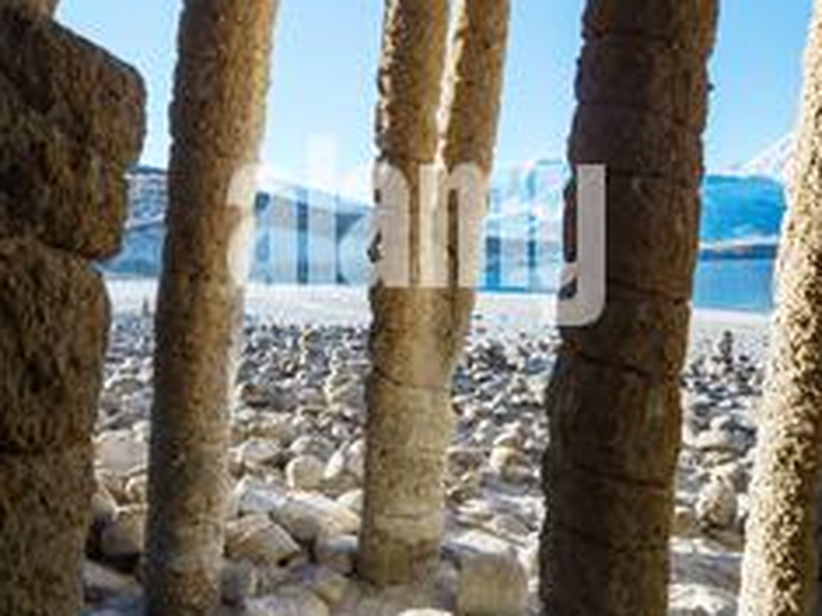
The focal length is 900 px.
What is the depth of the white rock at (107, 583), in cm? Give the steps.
Edge pixels: (81, 581), (134, 581)
Physical size ≈ 35.7 cm
Apparent size = 134 - 81 = 53 px
Distance = focal length · physical size / apparent size = 900 · 35.7 / 53 = 606.2 cm
